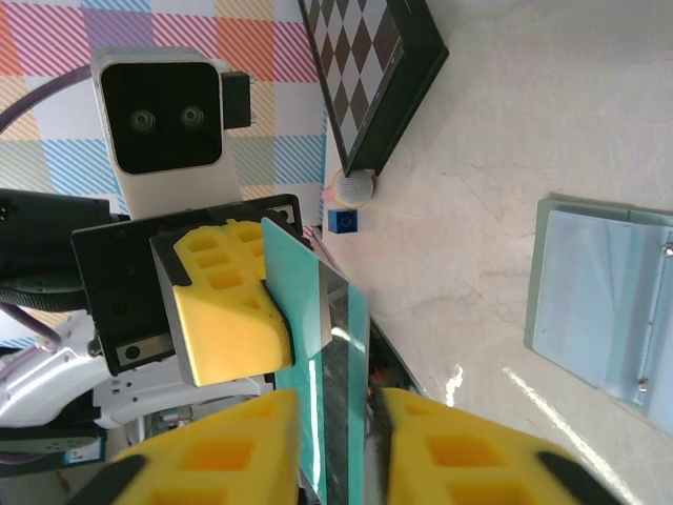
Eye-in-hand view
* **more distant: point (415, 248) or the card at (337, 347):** point (415, 248)
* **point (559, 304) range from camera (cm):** 25
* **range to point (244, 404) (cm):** 8
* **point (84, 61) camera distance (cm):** 57
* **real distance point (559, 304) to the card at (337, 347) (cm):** 21
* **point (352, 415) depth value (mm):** 91
